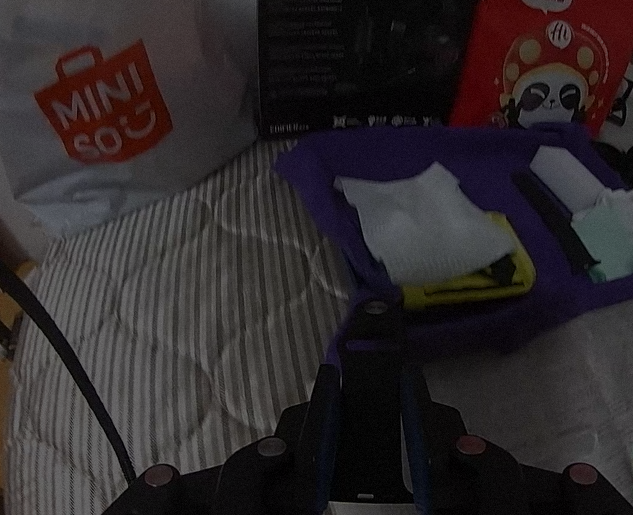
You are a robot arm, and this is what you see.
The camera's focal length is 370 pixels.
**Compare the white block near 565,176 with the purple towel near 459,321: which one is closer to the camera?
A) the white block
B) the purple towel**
B

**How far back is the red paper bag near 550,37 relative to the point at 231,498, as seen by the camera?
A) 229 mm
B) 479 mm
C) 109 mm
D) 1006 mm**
A

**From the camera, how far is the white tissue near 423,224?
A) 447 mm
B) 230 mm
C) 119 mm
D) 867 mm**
B

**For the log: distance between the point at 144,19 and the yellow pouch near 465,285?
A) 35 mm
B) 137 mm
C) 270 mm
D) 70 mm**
C

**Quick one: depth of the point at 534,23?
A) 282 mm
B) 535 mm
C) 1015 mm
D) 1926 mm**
A

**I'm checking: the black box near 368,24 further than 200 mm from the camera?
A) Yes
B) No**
A

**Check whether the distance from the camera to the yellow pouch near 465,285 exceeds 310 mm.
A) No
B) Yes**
A

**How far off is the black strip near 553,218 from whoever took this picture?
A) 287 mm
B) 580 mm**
A

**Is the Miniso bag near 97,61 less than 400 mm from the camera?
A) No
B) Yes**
B

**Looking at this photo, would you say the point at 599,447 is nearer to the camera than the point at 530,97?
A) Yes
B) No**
A

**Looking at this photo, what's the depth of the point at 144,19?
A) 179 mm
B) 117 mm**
A

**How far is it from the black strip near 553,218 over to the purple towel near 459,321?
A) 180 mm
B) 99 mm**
A

